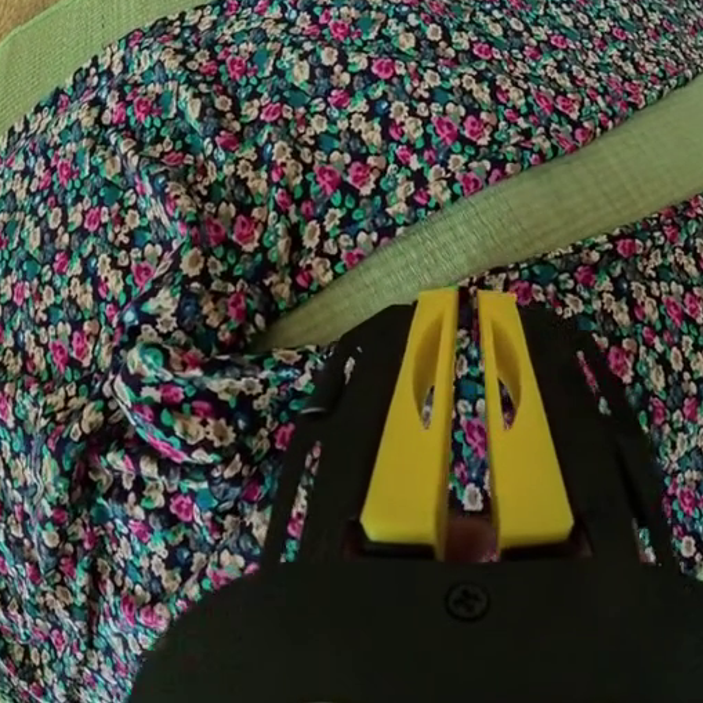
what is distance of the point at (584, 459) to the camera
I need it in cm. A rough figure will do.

7 centimeters

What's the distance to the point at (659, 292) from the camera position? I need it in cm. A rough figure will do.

20 centimeters

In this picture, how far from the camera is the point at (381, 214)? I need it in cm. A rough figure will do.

22 centimeters

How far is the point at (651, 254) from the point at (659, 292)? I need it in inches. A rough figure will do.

1 inch

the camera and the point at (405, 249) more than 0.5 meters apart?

no

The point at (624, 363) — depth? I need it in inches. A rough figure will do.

8 inches

